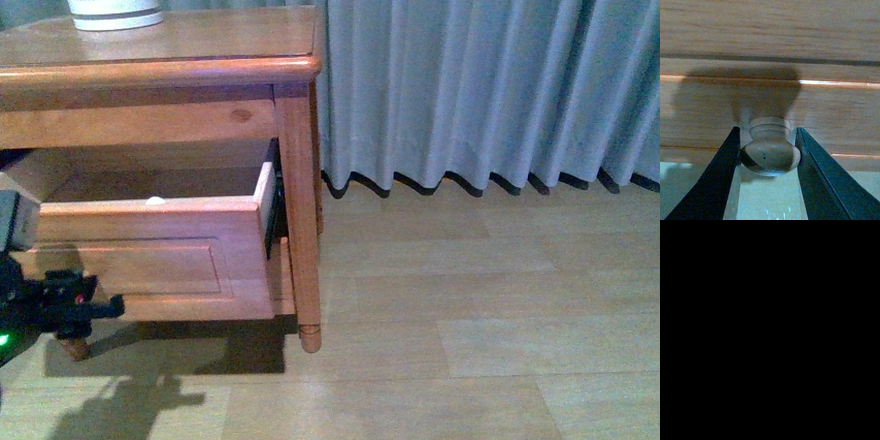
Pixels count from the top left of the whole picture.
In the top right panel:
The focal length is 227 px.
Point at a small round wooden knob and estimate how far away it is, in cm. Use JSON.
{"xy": [768, 148], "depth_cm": 8.3}
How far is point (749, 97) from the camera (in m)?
0.08
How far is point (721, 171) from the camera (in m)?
0.07
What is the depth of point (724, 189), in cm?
6.5
